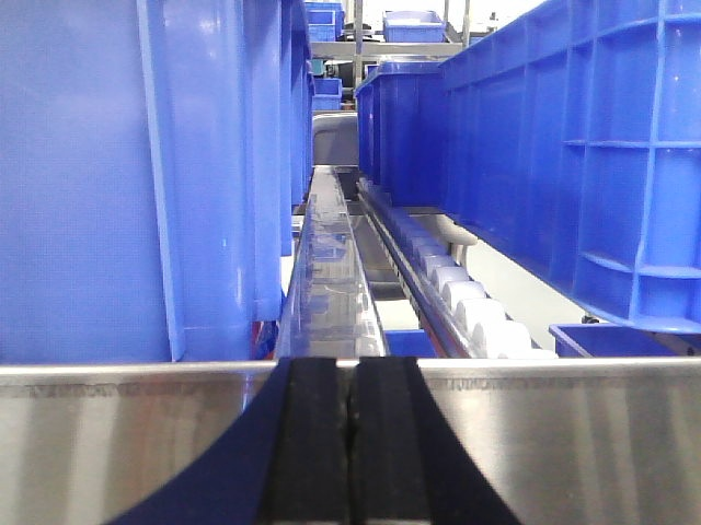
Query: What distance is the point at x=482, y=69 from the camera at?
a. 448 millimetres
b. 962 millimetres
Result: a. 448 millimetres
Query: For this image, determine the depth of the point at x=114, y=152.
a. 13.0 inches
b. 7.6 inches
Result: b. 7.6 inches
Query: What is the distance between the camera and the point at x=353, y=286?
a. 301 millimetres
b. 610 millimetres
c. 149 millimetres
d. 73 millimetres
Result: a. 301 millimetres
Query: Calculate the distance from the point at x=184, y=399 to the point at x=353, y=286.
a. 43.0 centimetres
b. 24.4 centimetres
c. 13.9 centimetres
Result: c. 13.9 centimetres
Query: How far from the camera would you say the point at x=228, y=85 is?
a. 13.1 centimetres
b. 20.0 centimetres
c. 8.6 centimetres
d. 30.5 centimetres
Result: b. 20.0 centimetres
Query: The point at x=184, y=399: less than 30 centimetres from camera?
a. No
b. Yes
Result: b. Yes
